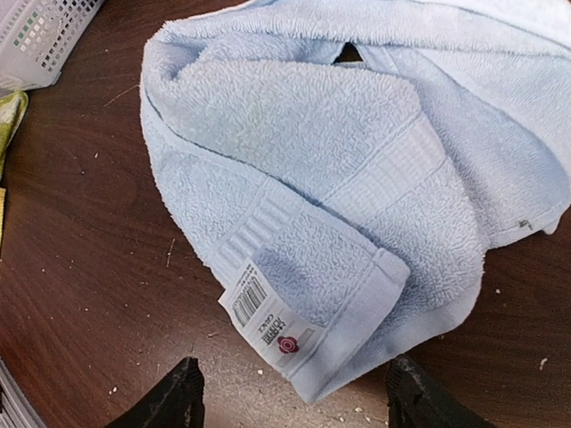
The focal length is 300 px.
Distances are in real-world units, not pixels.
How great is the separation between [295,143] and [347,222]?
0.042 metres

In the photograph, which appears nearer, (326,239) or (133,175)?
(326,239)

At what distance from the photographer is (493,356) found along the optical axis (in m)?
0.111

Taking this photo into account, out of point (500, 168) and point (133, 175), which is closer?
point (500, 168)

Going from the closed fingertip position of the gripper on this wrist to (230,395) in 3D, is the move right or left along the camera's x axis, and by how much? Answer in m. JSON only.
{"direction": "left", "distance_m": 0.035}

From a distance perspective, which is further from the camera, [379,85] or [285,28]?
[285,28]

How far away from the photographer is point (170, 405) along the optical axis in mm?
66

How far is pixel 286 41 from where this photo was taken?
0.140m

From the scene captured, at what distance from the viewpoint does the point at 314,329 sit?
12.2 cm

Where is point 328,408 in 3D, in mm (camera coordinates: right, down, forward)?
(19, 99, 129)

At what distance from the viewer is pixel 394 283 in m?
0.120

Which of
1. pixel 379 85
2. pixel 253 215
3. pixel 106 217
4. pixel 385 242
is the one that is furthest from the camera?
pixel 106 217

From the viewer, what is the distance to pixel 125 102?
0.751 ft

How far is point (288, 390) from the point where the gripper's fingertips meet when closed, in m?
0.058

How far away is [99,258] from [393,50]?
0.787 feet

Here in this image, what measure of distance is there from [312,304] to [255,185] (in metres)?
0.064

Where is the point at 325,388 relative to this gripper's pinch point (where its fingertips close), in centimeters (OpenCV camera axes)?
(1.4, 2.3, 2.5)

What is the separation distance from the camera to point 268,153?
13.4cm

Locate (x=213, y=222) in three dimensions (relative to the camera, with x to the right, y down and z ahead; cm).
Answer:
(-4.1, 0.6, 15.8)

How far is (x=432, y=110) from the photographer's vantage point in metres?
0.135

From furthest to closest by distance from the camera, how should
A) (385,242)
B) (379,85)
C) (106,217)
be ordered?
(106,217) → (385,242) → (379,85)

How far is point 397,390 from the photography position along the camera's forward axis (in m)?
0.080

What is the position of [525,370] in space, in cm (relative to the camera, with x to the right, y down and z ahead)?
(11.6, 7.8, 10.3)

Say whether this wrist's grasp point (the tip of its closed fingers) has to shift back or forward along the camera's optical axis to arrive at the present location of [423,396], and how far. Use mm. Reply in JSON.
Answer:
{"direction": "back", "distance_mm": 29}

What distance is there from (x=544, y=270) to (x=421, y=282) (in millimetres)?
72

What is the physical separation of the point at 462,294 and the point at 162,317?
0.164 metres
